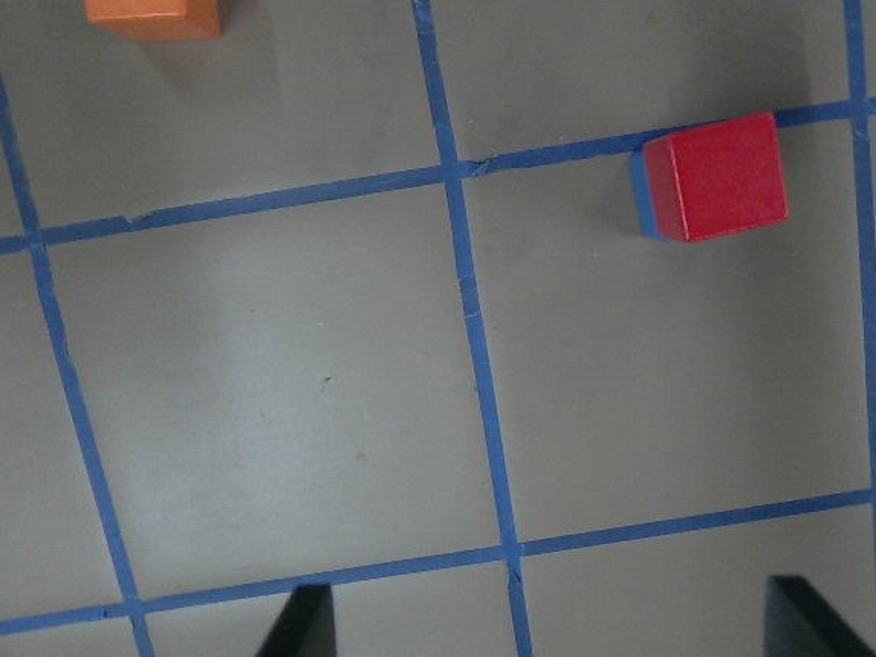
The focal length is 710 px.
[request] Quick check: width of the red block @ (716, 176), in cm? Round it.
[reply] Around 5 centimetres.
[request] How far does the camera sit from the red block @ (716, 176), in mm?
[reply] Around 324 millimetres.
